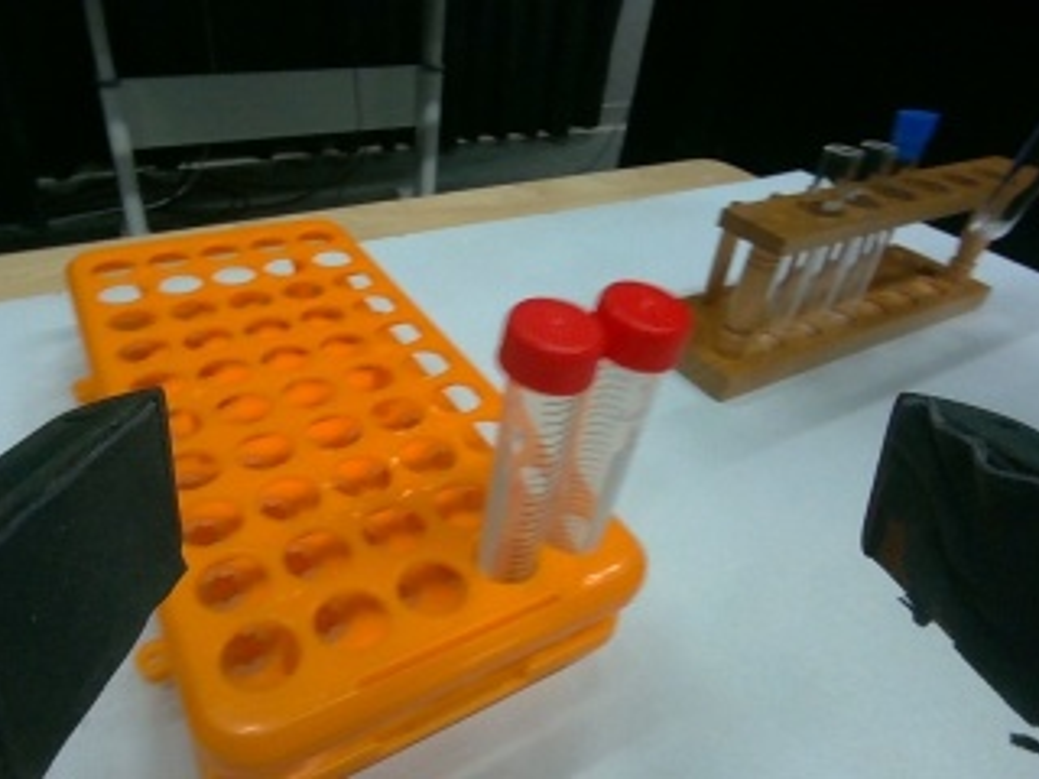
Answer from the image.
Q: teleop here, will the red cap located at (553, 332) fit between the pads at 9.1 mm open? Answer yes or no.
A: No.
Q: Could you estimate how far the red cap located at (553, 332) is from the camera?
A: 141 mm.
